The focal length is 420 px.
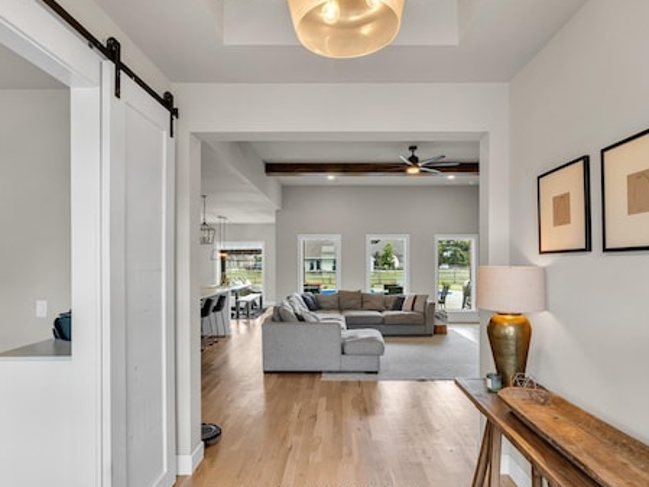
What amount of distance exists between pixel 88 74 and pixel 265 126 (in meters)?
1.20

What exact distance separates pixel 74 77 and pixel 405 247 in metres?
8.51

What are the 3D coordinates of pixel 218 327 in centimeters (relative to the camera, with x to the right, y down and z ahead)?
(-203, 165, 816)

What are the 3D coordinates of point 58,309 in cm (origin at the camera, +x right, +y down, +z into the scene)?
(-192, 49, 310)

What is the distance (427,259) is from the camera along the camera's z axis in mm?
9807

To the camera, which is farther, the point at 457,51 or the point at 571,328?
the point at 457,51

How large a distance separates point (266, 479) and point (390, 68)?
9.33ft

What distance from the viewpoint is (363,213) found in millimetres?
9960

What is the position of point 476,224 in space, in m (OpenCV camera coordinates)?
(3.59, -0.42, 9.75)

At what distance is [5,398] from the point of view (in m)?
2.13

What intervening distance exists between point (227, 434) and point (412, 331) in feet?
16.8

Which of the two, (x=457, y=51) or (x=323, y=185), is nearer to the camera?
(x=457, y=51)

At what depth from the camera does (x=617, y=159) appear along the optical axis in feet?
5.72

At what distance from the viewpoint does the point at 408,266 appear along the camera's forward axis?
32.2 ft

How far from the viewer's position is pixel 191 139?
121 inches

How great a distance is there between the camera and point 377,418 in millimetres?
3836

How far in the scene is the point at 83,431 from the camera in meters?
1.99

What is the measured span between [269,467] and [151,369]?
1.16 meters

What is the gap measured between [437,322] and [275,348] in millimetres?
4031

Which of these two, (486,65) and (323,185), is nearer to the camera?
(486,65)

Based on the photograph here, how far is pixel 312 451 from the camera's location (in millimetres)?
3154

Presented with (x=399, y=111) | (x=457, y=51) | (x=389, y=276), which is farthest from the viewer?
(x=389, y=276)

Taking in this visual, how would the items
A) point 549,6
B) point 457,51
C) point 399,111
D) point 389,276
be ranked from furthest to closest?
1. point 389,276
2. point 399,111
3. point 457,51
4. point 549,6
